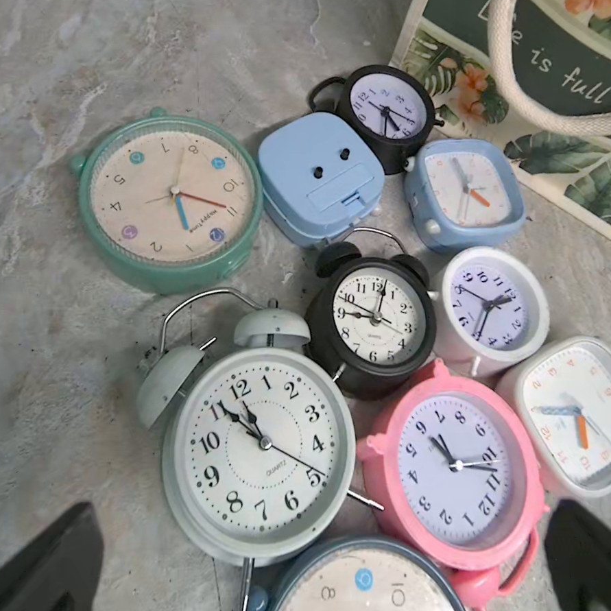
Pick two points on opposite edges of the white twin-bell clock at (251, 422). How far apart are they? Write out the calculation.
True size: about 10.3 cm
Edge pixels: (162, 453), (340, 392)
Size in the image = sqrt((340 - 162)^2 + (453 - 392)^2) = 188 px
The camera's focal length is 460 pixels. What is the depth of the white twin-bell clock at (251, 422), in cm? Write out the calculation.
Distance = focal length * true size / size in the image = 460 * 10.3 / 188 = 25.2 cm
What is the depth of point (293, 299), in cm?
35.1
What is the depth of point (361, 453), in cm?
28.9
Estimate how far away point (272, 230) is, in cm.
37.2
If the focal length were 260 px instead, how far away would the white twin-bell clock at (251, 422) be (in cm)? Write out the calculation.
Distance = focal length * true size / size in the image = 260 * 10.3 / 188 = 14.2 cm
